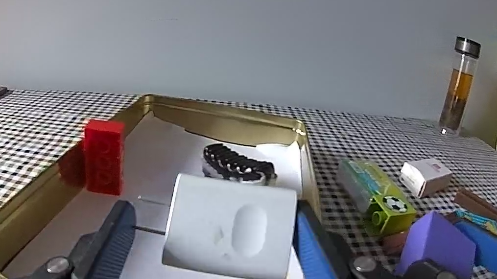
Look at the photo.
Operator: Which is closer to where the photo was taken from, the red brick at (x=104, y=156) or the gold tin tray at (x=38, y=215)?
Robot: gold tin tray
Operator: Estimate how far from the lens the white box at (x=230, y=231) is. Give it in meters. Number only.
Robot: 0.100
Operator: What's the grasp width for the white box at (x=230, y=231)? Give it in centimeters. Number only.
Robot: 4.5
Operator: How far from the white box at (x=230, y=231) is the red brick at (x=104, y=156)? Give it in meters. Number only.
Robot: 0.158
